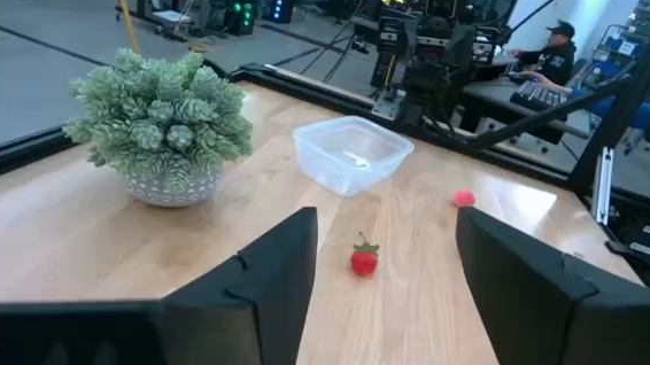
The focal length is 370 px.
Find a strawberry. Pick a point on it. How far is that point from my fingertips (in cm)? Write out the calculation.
Where the fingertips would meet: at (391, 227), depth ≈ 11.0 cm
Strawberry: at (365, 255), depth ≈ 37.0 cm
Ahead = object depth - fingertip depth = 37.0 - 11.0 = 26.0 cm
Right of the fingertips ≈ -0.1 cm
Down from the fingertips ≈ 7.4 cm
Distance = sqrt(ahead^2 + right^2 + down^2) = sqrt(26.0^2 + (-0.1)^2 + 7.4^2) = 27.0 cm
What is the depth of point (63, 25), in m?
3.060
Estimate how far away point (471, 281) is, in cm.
9.5
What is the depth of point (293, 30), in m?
4.384
